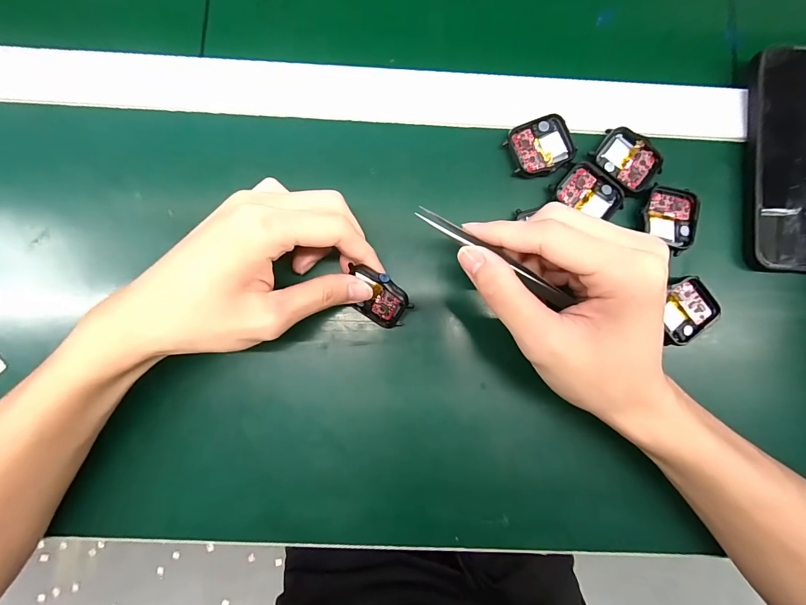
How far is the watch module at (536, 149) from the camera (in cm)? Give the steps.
Endpoints: (511, 157), (570, 136)
True size ≈ 4.5 cm
Size in the image = √((570 − 511)² + (157 − 136)²) = 63 px
Focal length ≈ 370 px
Depth = focal length × true size ÷ size in the image = 370 × 4.5 ÷ 63 = 26.4 cm
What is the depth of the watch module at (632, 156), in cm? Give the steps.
Endpoints: (605, 135), (653, 179)
True size ≈ 4.6 cm
Size in the image = √((653 − 605)² + (179 − 135)²) = 65 px
Depth = focal length × true size ÷ size in the image = 370 × 4.6 ÷ 65 = 26.2 cm
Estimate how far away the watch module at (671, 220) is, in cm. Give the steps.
Endpoints: (675, 188), (675, 254)
True size ≈ 4.6 cm
Size in the image = 254 − 188 = 66 px
Depth = focal length × true size ÷ size in the image = 370 × 4.6 ÷ 66 = 25.8 cm
